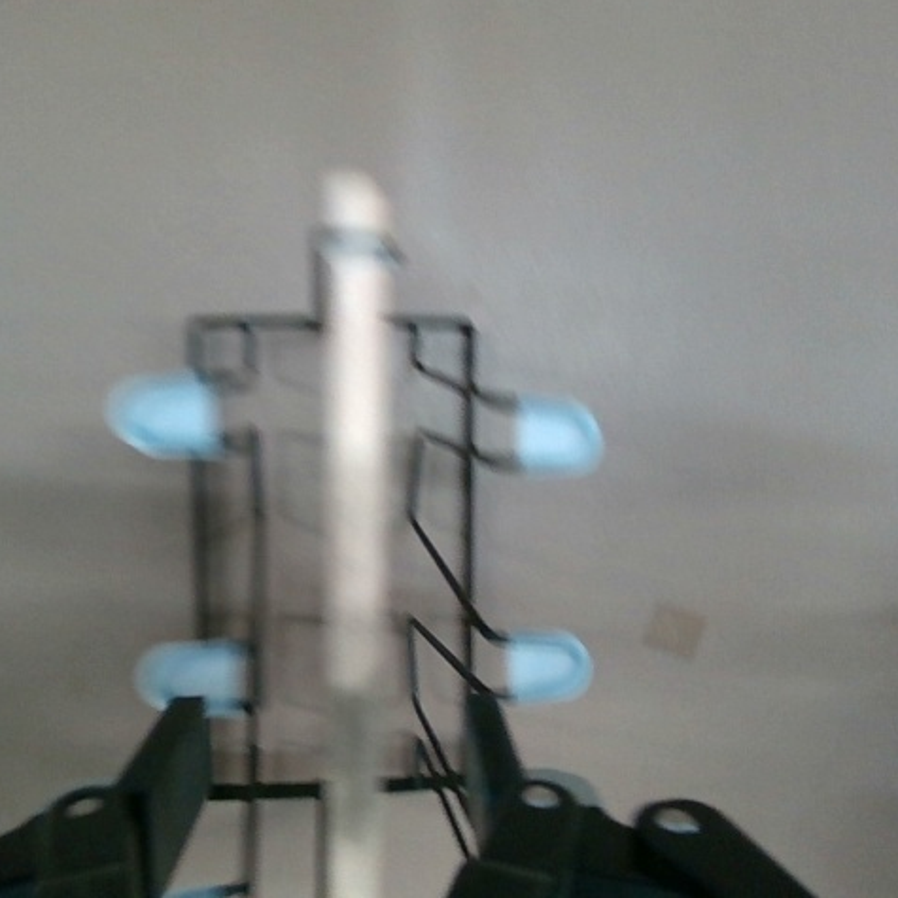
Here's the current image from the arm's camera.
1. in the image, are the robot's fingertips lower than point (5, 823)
no
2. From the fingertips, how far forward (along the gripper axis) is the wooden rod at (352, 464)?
~11.6 centimetres
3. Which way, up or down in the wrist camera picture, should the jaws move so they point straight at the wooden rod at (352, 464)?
up
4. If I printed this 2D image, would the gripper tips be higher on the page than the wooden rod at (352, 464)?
no
